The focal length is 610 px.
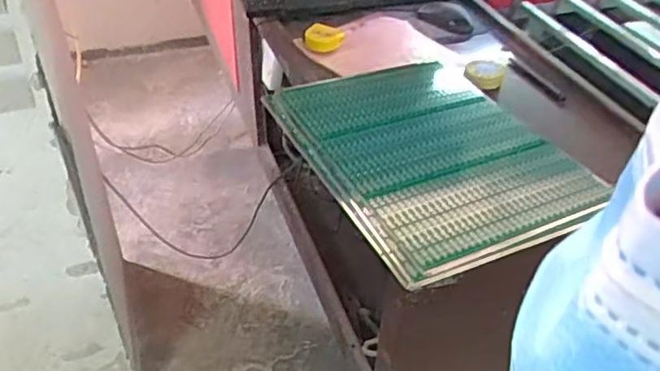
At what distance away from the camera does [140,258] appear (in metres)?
1.927

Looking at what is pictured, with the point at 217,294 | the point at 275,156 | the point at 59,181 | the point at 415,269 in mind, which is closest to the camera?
the point at 415,269

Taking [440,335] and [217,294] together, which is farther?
[217,294]

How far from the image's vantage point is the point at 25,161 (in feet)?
3.335

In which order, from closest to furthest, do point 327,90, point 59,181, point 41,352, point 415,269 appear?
point 415,269 → point 327,90 → point 59,181 → point 41,352

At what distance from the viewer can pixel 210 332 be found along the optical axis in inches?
68.25

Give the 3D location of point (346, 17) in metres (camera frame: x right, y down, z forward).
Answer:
(0.032, -0.319, 1.161)

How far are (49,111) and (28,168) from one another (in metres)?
0.116

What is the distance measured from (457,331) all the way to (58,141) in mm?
709

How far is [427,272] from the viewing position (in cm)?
65.8

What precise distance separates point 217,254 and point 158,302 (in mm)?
260

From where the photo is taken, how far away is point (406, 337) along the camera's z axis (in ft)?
2.668

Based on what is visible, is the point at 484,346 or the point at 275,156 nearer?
the point at 484,346

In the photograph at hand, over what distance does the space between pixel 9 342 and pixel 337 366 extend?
0.796 metres

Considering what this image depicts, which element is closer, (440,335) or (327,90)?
(440,335)

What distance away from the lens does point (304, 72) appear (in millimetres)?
1039

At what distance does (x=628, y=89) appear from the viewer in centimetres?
107.4

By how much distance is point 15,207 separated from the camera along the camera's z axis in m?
1.062

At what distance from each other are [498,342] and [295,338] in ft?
2.922

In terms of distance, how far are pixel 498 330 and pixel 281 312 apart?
0.975m

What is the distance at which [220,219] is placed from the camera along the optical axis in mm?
2166

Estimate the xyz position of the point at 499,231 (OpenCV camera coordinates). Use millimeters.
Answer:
(194, 53, 702)

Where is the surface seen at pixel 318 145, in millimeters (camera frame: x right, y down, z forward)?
(-16, -54, 823)
